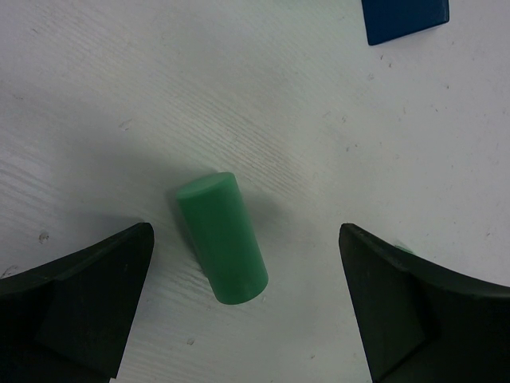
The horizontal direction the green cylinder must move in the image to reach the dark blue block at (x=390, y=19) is right.
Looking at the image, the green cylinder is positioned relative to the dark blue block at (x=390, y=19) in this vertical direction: down.
